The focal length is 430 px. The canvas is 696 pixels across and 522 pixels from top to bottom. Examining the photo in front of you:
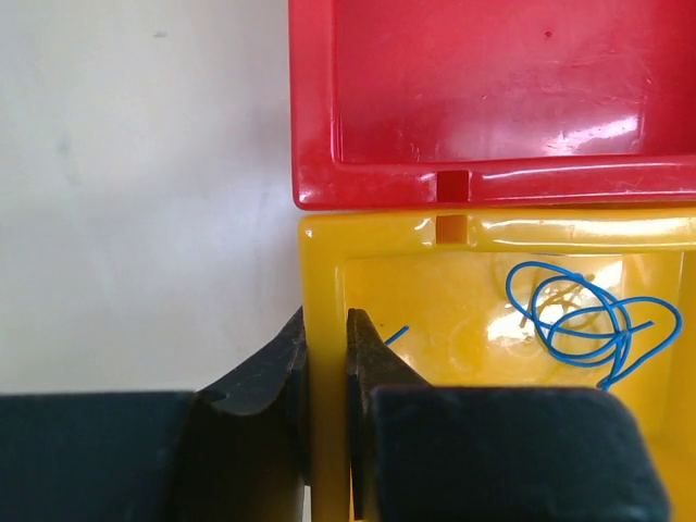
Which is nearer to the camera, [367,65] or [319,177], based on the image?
[319,177]

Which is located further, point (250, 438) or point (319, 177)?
point (319, 177)

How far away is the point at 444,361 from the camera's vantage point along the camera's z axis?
17.9cm

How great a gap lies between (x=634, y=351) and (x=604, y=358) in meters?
0.01

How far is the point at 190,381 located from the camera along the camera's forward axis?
0.18m

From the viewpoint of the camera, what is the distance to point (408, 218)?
0.314 feet

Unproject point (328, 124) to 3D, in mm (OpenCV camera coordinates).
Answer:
(-5, -32, 95)

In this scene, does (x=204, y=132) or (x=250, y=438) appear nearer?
(x=250, y=438)

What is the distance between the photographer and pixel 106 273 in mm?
175

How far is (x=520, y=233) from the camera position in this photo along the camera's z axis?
0.10m

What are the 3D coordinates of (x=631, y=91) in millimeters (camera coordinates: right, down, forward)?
(110, -69, 165)

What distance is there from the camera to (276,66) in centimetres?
16.2

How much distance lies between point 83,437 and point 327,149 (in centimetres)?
7.5

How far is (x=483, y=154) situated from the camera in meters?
0.16

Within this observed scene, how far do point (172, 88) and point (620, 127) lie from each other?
0.576 ft

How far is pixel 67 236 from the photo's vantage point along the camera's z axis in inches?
6.75

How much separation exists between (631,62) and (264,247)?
6.34 inches
